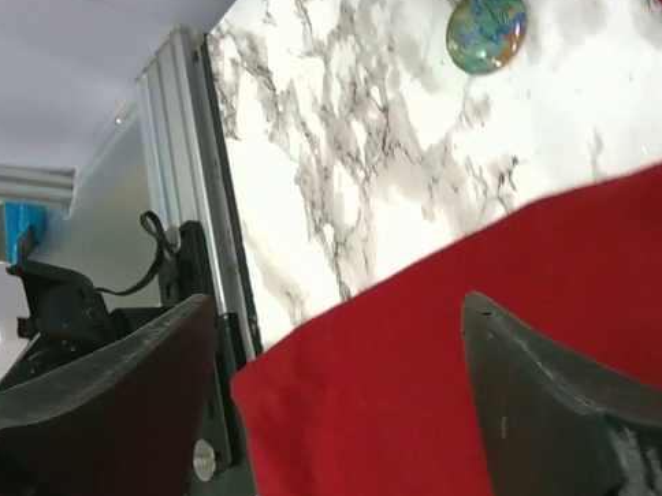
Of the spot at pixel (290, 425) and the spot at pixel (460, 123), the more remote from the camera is the spot at pixel (290, 425).
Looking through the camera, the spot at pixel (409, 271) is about 28.9 cm away.
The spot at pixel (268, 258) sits 38.5 cm from the camera.
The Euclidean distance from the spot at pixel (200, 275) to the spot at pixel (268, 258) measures 8.2 cm.
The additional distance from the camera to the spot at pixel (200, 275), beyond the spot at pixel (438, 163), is 15.7 cm.
